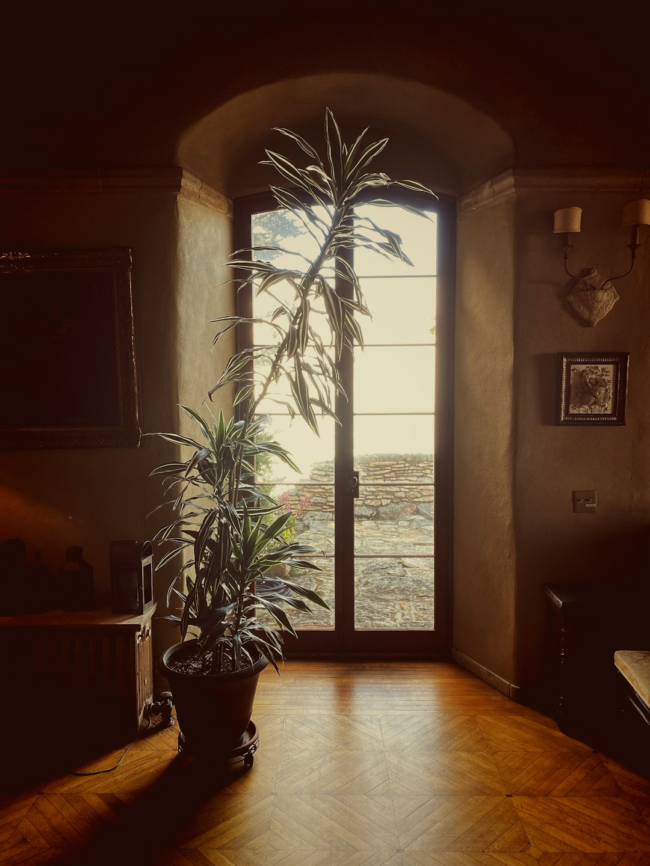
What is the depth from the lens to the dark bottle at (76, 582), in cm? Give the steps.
Edge pixels: (76, 546), (76, 611)
Real size across the view: about 32.8 cm
Apparent size = 611 - 546 = 65 px
Focal length: about 540 px
Distance = focal length * real size / apparent size = 540 * 32.8 / 65 = 272.5 cm
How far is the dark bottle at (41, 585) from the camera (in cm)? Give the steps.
Edge pixels: (39, 551), (41, 612)
Real size across the view: about 30.9 cm
Apparent size = sqrt((41 - 39)^2 + (612 - 551)^2) = 61 px
Distance = focal length * real size / apparent size = 540 * 30.9 / 61 = 273.5 cm
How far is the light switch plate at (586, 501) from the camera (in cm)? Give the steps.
Edge pixels: (572, 501), (598, 501)
Real size across the view: about 14.3 cm
Apparent size = 598 - 572 = 26 px
Distance = focal length * real size / apparent size = 540 * 14.3 / 26 = 297.0 cm
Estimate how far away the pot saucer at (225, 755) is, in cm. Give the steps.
Edge pixels: (178, 733), (258, 745)
Real size across the view: about 36.0 cm
Apparent size = sqrt((258 - 178)^2 + (745 - 733)^2) = 81 px
Distance = focal length * real size / apparent size = 540 * 36.0 / 81 = 240.0 cm
